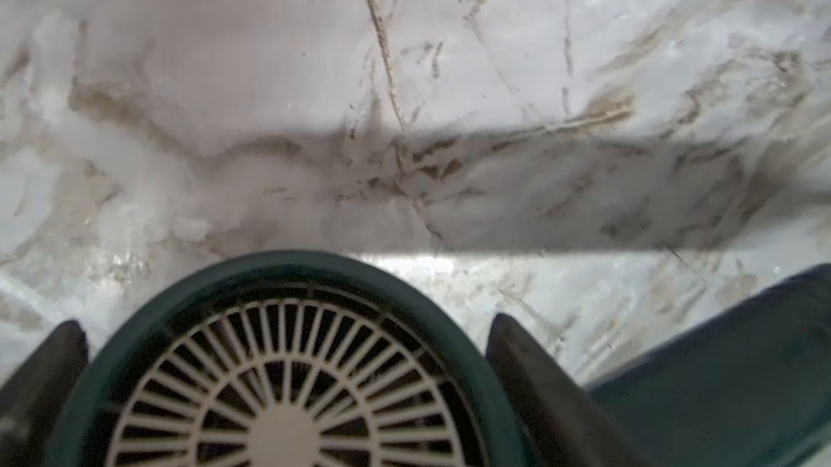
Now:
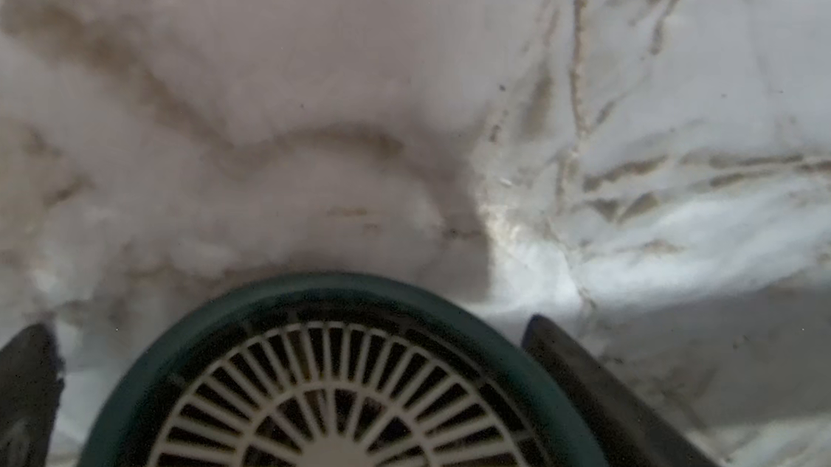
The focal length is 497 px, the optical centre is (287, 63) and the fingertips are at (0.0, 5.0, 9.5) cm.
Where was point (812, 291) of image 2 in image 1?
[580, 212]
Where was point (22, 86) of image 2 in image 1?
[82, 138]
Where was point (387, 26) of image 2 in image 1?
[279, 81]
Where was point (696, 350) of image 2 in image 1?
[515, 260]
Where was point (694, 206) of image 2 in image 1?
[485, 164]
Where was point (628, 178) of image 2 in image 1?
[439, 151]
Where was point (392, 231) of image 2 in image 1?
[303, 199]
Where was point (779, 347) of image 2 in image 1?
[571, 253]
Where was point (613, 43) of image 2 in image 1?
[410, 74]
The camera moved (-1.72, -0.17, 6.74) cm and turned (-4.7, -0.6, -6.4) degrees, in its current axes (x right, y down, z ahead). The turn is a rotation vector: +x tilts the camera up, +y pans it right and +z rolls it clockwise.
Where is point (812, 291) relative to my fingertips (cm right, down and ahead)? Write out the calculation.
In image 1: (580, 212)
Lens distortion: small
Without the rotation = (580, 212) rotated by (4.7, 0.6, 6.4) degrees = (564, 201)
Parallax in x = 564 - 812 = -248 px
Pixels from centre = 564 - 287 = 277 px
Depth = (focal length * move right - pixels from centre * move ahead) / parallax = (497 * (-1.72) - 277 * 6.74) / (-248) = (-854.84 - 1866.98) / (-248) = -2721.82 / (-248) = 11.0 cm
Right of the camera ~ 11.7 cm
Down from the camera ~ 4.7 cm
Offset = (right, down, depth) - fingertips = (11.7, 4.7, 11.0) - (0.0, 5.0, 9.5) = (11.7, -0.3, 1.5) cm
Would the fingertips close on that exact spot? no
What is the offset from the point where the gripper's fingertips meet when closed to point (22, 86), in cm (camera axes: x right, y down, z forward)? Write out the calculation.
In image 1: (82, 138)
Lens distortion: small
Without the rotation = (82, 138) rotated by (4.7, 0.6, 6.4) degrees = (85, 74)
Parallax in x = 85 - 22 = 63 px
Pixels from centre = 85 - 287 = -202 px
Depth = (focal length * move right - pixels from centre * move ahead) / parallax = (497 * (-1.72) - (-202) * 6.74) / 63 = (-854.84 - (-1361.48)) / 63 = 506.64 / 63 = 8.0 cm
Right of the camera = (x - centre x) * depth / focal length = (22 - 287) * 8.0 / 497 = -4.3 cm
Down from the camera = (y - centre y) * depth / focal length = (86 - 63) * 8.0 / 497 = 0.4 cm
Offset = (right, down, depth) - fingertips = (-4.3, 0.4, 8.0) - (0.0, 5.0, 9.5) = (-4.3, -4.6, -1.5) cm
Would the fingertips close on that exact spot? no
